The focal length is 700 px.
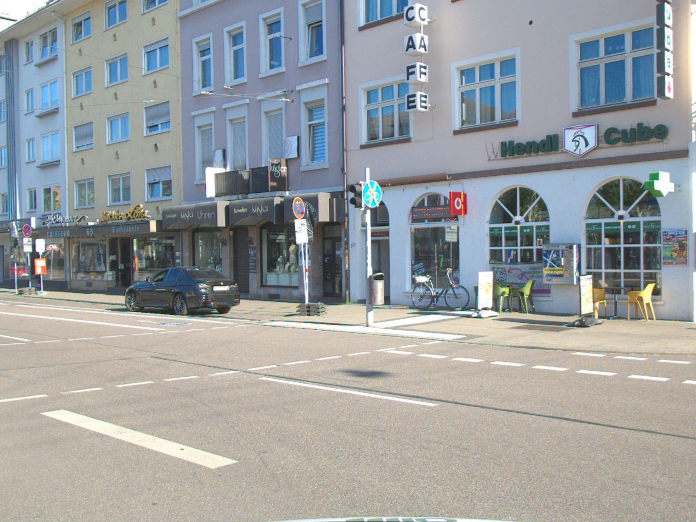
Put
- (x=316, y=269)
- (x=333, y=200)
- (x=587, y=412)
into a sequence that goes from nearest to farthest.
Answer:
1. (x=587, y=412)
2. (x=333, y=200)
3. (x=316, y=269)

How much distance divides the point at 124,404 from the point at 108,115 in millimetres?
30844

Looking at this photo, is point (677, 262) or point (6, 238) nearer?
point (677, 262)

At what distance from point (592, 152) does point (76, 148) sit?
29019 millimetres

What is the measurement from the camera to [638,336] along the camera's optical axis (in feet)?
42.5

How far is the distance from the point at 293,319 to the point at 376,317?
2.10 m

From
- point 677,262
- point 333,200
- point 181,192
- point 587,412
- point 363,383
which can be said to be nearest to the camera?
point 587,412

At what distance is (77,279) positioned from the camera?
3816 cm

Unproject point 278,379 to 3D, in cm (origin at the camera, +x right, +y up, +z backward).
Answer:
(-89, -144, -896)

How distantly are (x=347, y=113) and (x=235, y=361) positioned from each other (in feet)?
49.3

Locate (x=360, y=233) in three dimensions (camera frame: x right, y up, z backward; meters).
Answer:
(0.43, 0.90, -24.18)

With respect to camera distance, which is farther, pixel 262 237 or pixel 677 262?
pixel 262 237

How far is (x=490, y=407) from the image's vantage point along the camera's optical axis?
7071 mm

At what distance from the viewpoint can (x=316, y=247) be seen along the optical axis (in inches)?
1015

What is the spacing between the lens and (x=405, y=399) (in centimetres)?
757

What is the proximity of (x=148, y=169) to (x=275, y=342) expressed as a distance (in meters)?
22.6

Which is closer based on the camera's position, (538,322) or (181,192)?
(538,322)

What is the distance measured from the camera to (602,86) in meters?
18.1

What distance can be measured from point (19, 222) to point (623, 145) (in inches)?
1195

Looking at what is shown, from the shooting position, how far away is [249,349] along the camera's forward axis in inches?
472

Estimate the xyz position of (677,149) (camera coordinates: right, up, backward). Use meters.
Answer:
(7.87, 2.53, -16.58)

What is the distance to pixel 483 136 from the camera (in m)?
20.5

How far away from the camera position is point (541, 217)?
73.9ft
